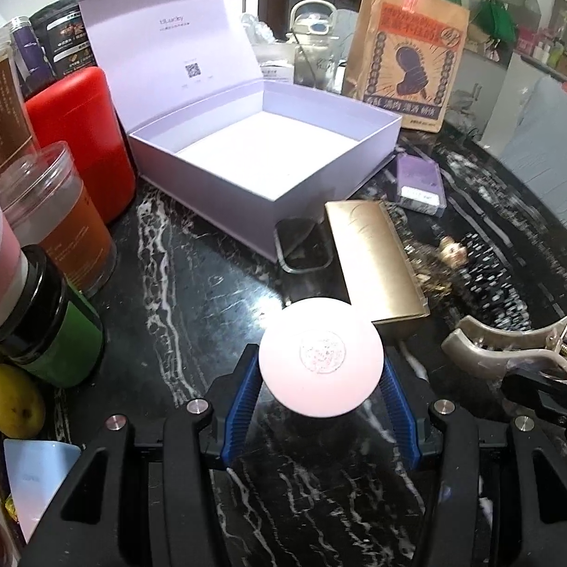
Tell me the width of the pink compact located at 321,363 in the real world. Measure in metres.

0.048m

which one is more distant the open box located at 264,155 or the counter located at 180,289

the open box

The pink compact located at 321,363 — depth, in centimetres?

10.5cm

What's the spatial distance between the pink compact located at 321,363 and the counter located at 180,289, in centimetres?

13.9cm

